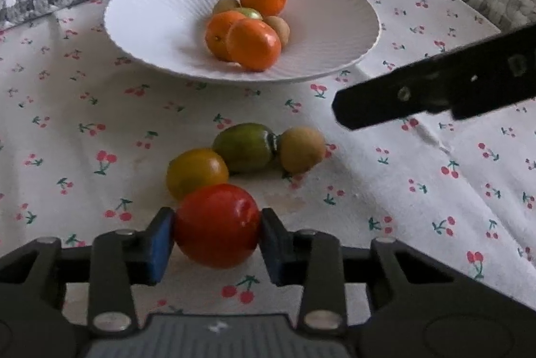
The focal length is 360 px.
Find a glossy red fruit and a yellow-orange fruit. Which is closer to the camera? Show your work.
Glossy red fruit: pixel (217, 225), depth ≈ 12.7 cm
Yellow-orange fruit: pixel (197, 173), depth ≈ 17.7 cm
Compare the depths: 12.7 < 17.7
Closer: glossy red fruit
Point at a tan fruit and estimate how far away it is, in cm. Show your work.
Position in the image: (301, 150)
Edges: (279, 162), (321, 134)
Size in the image = √((321 - 279)² + (162 - 134)²) = 50 px
True size ≈ 2.8 cm
Depth = focal length × true size / size in the image = 360 × 2.8 / 50 = 20.2 cm
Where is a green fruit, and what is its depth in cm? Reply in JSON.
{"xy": [245, 146], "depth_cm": 18.9}
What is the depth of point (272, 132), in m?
0.200
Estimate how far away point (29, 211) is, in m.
0.180
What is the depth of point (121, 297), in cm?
6.8
